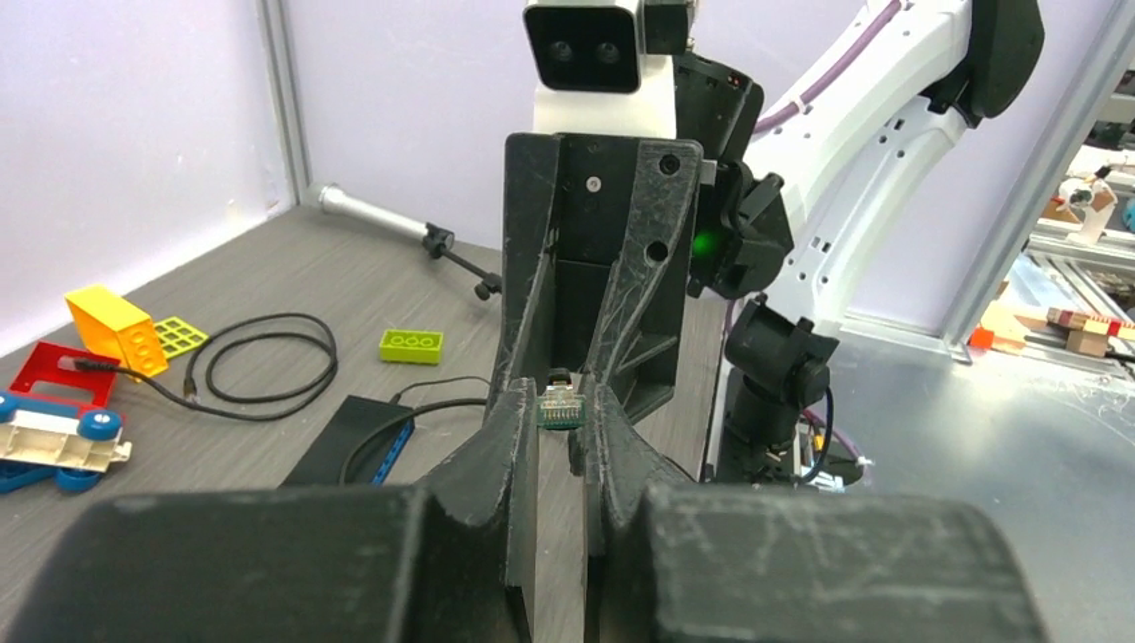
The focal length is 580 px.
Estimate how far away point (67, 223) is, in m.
0.64
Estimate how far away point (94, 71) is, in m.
0.63
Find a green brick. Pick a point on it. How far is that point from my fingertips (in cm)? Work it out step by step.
Where the fingertips would meet: at (557, 394), depth ≈ 14.9 cm
Green brick: at (410, 346), depth ≈ 62.9 cm
Ahead = object depth − fingertip depth = 62.9 − 14.9 = 48.0 cm
Right of the fingertips ≈ -16.8 cm
Down from the fingertips ≈ 0.5 cm
Total distance = √(ahead² + right² + down²) = √(48.0² + (-16.8)² + 0.5²) = 50.9 cm
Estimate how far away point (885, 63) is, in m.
0.36
